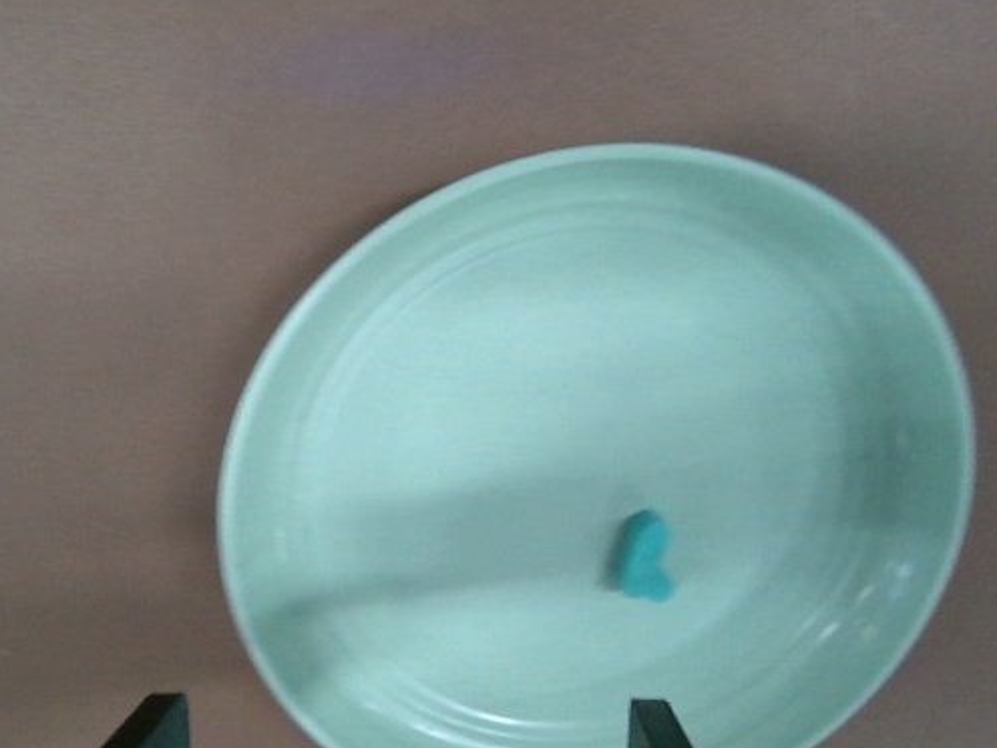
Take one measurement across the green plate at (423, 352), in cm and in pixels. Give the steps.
True span ≈ 19.6 cm
Edge pixels: (230, 601), (964, 368)
Span in the image = √((964 - 230)² + (601 - 368)²) = 770 px
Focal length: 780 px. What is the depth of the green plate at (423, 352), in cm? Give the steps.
Distance = focal length × true span / span in the image = 780 × 19.6 / 770 = 19.9 cm
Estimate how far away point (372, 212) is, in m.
0.196
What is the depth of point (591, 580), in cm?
23.3
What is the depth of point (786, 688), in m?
0.239
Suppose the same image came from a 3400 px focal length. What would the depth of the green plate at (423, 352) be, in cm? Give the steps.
Distance = focal length × true span / span in the image = 3400 × 19.6 / 770 = 86.5 cm
